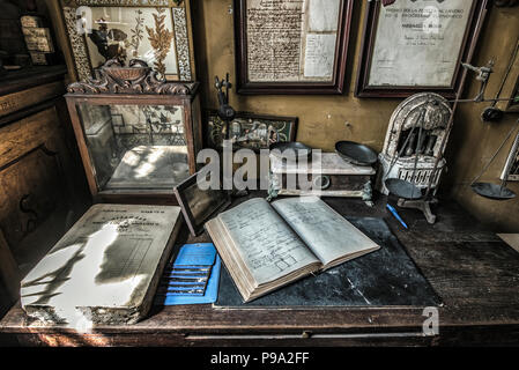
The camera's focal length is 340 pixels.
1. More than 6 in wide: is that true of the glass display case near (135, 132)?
yes
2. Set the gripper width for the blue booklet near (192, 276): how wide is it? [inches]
Probably around 5.0 in.
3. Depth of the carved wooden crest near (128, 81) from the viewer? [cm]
86.7 cm from the camera.
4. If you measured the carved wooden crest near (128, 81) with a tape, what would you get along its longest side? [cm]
around 30.1 cm
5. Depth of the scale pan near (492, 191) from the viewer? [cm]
It's about 86.1 cm away.
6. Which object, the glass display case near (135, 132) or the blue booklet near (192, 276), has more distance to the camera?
The glass display case is further.
